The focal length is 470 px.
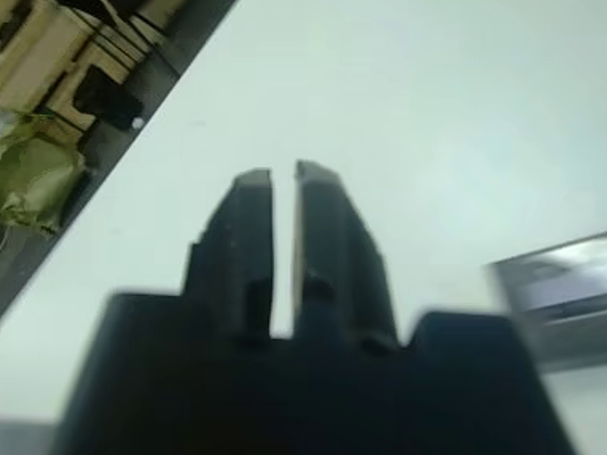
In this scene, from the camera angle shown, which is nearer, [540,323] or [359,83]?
[540,323]

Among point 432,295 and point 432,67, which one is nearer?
point 432,295

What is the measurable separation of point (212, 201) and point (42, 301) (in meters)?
0.295

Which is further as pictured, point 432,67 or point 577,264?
point 432,67

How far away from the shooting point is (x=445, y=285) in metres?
0.289

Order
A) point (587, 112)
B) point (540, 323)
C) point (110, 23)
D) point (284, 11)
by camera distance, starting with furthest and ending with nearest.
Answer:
point (110, 23), point (284, 11), point (587, 112), point (540, 323)

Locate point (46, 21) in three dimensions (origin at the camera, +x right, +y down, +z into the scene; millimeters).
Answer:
(-1273, -1026, 2253)

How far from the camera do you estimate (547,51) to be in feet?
1.030

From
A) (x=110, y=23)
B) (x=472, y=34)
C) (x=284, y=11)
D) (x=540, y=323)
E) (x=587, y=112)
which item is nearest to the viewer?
(x=540, y=323)

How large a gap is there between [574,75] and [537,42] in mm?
41

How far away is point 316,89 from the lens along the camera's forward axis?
1.429 feet

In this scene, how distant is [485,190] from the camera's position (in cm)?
29.9

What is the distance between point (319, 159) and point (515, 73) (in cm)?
15.7

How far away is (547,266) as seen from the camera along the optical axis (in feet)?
0.766

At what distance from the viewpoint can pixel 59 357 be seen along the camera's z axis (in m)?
0.510

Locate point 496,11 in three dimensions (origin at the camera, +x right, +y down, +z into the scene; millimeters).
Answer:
(144, -161, 352)

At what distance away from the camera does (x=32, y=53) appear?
2.280 m

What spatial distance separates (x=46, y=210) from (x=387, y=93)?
2361mm

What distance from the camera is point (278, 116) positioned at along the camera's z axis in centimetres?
45.1

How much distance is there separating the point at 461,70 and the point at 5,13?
2.779m

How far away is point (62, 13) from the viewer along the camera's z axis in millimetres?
2268

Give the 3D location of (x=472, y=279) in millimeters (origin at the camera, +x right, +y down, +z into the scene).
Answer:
(99, 30, 282)

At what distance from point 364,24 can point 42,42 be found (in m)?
2.416
